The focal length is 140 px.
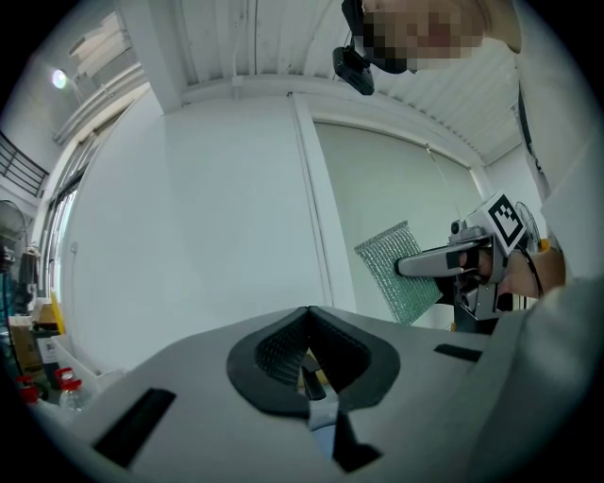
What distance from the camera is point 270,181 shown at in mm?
664

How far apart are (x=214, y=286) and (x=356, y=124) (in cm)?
163.0

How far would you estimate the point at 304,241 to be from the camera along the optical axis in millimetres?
621

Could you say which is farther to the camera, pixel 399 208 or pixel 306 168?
pixel 399 208

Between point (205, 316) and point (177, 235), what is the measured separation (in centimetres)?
37.5

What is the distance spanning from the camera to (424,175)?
1157 mm

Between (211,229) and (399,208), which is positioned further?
(399,208)

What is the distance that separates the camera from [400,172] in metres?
1.08

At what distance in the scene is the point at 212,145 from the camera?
660 millimetres

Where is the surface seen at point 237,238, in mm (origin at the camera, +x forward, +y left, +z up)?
(570, 283, 6)

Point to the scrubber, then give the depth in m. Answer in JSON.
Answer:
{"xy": [385, 261], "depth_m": 0.172}

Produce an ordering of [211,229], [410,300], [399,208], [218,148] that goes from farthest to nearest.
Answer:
[399,208] > [218,148] > [211,229] > [410,300]

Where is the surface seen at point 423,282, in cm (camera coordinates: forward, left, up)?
(16.1, -16.7, -6.1)

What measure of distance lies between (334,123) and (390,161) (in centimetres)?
61.4

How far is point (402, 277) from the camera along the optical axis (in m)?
0.17

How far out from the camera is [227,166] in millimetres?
644

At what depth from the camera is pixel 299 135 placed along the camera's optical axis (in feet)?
2.55

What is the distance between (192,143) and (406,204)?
5.199ft
